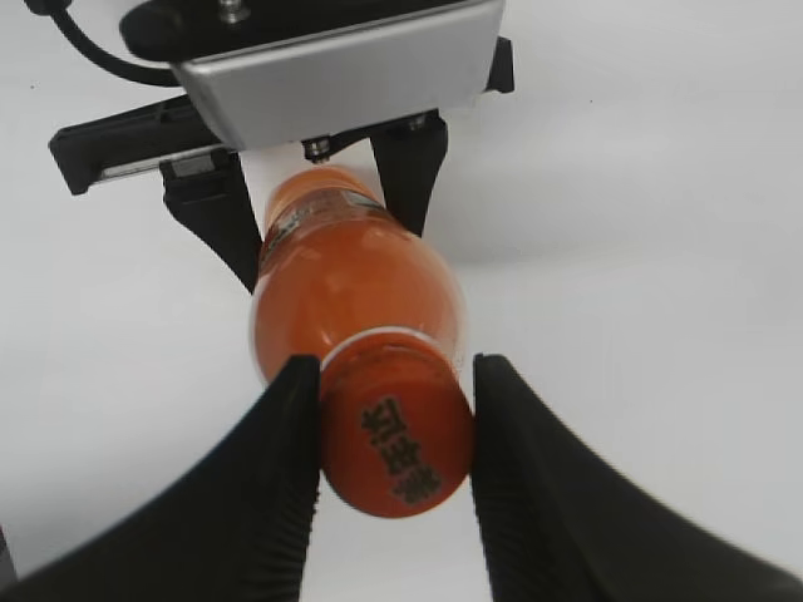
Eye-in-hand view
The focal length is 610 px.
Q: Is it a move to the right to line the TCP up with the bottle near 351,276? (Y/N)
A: N.
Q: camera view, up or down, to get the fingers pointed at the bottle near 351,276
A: Up.
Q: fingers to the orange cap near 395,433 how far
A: Approximately 16 mm.
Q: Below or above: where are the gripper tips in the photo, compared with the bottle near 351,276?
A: Below.
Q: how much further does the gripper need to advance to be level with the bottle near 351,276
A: Approximately 28 mm.
